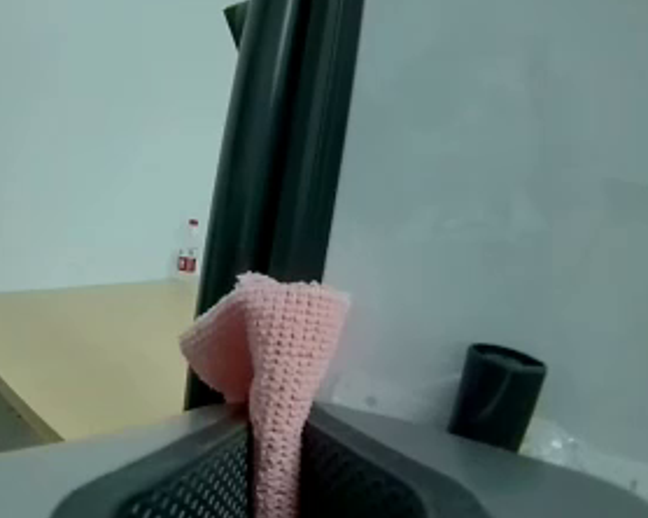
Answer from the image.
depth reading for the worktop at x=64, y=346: 20.3 inches
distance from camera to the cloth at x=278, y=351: 3.8 inches
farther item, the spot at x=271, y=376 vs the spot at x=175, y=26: the spot at x=175, y=26
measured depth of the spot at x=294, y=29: 4.5 inches
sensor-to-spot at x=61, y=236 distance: 30.5 inches
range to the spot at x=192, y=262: 48.3 inches
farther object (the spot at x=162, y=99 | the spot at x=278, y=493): the spot at x=162, y=99
